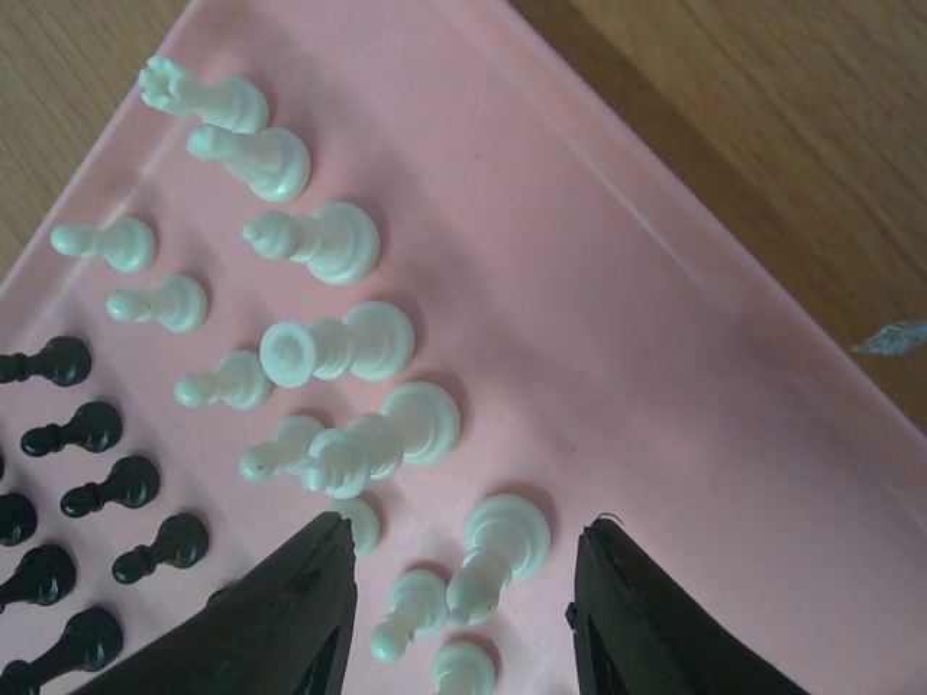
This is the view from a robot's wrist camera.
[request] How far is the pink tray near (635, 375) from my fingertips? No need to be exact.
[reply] Approx. 2 in.
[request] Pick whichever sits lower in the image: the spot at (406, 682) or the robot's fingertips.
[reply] The spot at (406, 682).
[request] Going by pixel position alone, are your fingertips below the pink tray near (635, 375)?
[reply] Yes.
